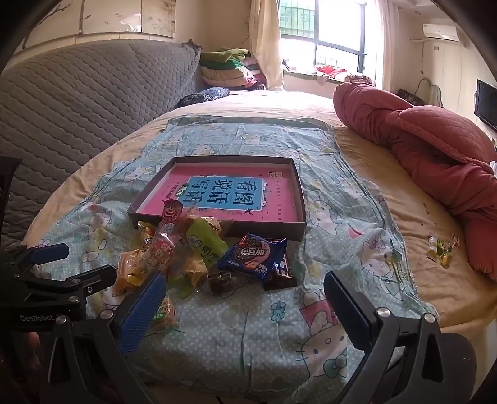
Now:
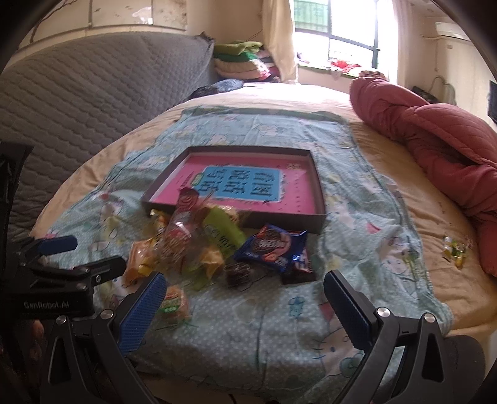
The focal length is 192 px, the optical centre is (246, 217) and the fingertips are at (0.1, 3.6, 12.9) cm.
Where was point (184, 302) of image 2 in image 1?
[171, 309]
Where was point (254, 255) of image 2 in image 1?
[236, 263]
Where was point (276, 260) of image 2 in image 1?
[256, 268]
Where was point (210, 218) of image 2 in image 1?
[193, 229]
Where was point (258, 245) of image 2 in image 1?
[239, 254]
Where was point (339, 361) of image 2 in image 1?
[323, 362]
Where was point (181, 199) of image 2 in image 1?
[166, 210]
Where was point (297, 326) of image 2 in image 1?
[279, 330]
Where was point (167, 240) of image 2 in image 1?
[153, 250]
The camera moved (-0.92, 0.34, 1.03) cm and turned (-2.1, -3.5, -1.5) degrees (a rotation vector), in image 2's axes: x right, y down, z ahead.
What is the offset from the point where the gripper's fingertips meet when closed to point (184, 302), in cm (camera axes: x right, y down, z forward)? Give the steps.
In image 1: (171, 309)
Lens distortion: too large to triangulate
Depth ≈ 17.8 cm
Right of the camera ≈ -6.4 cm
Down from the camera ≈ 8.8 cm
From the fingertips = (right, down, depth) - fingertips = (-6.4, 8.8, 17.8) - (0.1, 3.6, 12.9) = (-6.5, 5.2, 4.9) cm
Between the fingers? no
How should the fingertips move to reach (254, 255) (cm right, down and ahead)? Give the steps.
In image 1: (236, 263)
Lens distortion: small
Without the rotation = (236, 263) rotated by (2.1, 3.5, 1.5) degrees = (247, 255)
Shift in x = 247 - 254 = -7 px, too small to triangulate
Depth ≈ 22.0 cm
Right of the camera = (x - centre x) · depth / focal length = (254 - 246) · 22.0 / 192 = 0.9 cm
Down from the camera = (y - centre y) · depth / focal length = (255 - 217) · 22.0 / 192 = 4.4 cm
From the fingertips = (right, down, depth) - fingertips = (0.9, 4.4, 22.0) - (0.1, 3.6, 12.9) = (0.8, 0.8, 9.1) cm
Between the fingers? no
